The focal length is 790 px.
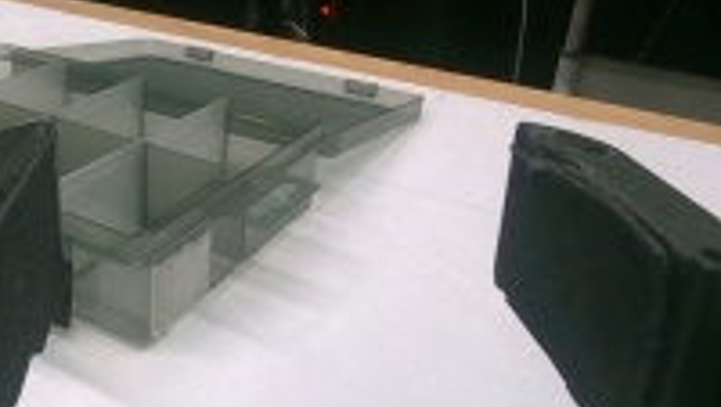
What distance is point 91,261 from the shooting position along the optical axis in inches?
9.41

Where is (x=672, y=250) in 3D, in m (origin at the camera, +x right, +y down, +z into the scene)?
(0.028, 0.004, 0.079)

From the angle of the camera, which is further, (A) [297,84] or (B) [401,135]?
(A) [297,84]

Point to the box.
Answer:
[88, 160]

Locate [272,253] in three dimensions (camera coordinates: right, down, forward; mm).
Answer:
(-36, 20, 311)

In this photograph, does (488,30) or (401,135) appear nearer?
(401,135)

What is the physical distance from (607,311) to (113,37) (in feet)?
1.744

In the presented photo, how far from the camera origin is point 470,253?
0.332 meters

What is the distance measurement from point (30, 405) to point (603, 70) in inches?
64.08

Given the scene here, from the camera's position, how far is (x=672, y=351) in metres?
0.080

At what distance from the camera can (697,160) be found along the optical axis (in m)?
0.450

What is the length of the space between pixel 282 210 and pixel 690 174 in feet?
0.778

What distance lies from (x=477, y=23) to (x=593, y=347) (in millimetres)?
1831

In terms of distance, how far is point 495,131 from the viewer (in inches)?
18.02

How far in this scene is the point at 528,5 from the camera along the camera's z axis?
1804 millimetres

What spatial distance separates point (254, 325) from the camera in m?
0.267

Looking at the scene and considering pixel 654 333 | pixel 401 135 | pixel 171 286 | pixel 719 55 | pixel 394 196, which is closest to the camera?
pixel 654 333

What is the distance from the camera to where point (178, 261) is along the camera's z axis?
0.247m
